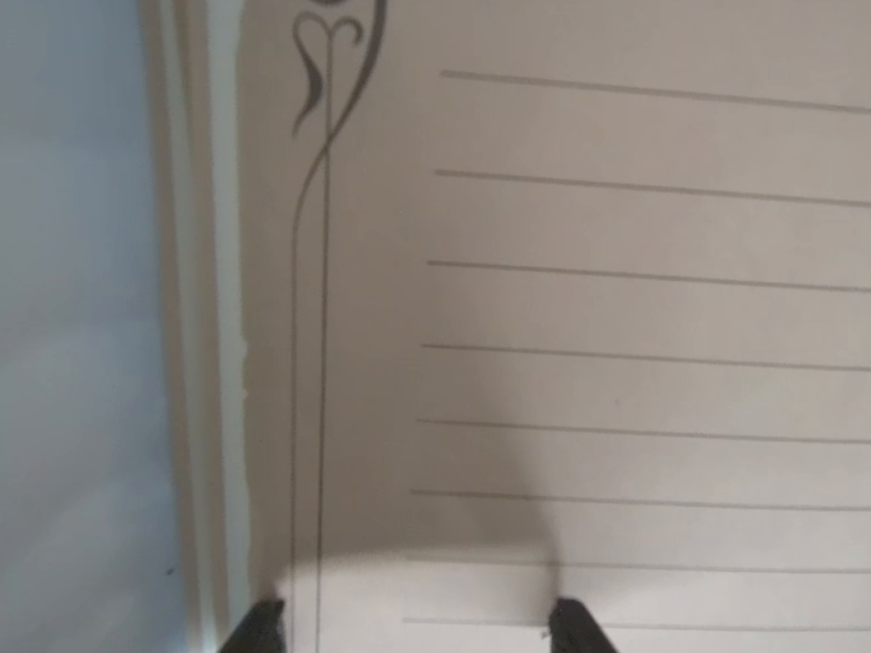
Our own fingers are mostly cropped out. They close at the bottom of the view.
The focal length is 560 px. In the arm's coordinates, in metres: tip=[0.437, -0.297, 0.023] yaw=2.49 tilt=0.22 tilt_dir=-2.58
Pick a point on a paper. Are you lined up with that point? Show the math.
Paper: at (729, 122)
Where the gripper would land: (416, 615)
Offset right in the image ≈ 0.044 m
Offset up in the image ≈ 0.078 m
Image right, in the arm's axes = (cos(yaw), sin(yaw)) = (cos(2.49), sin(2.49)) = (-0.795, 0.606)
Image up, in the arm's axes = (-sin(yaw), cos(yaw)) = (-0.606, -0.795)
Move = offset right × image right + offset up × image up = 0.044 × (-0.795, 0.606) + 0.078 × (-0.606, -0.795) = (-0.082, -0.035) m
Goal = tip + move = (0.437, -0.297) + (-0.082, -0.035) = (0.355, -0.332) m
Distance to move = √((-0.082)² + (-0.035)²) = 0.089 m
Lined up (within 0.02 m)? 0.089 ≥ 0.02, so no
